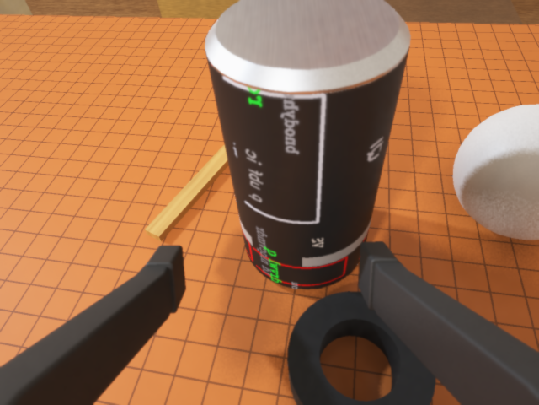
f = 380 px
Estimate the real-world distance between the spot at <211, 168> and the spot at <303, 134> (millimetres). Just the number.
143
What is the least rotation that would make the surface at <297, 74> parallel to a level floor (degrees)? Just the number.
44
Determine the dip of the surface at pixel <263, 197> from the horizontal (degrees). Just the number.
90
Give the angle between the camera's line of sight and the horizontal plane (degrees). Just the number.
49
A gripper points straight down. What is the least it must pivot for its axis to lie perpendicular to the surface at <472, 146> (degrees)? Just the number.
64
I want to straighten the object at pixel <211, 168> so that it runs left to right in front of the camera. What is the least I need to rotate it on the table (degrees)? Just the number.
60
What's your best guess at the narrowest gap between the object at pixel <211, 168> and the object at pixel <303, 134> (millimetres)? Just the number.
39
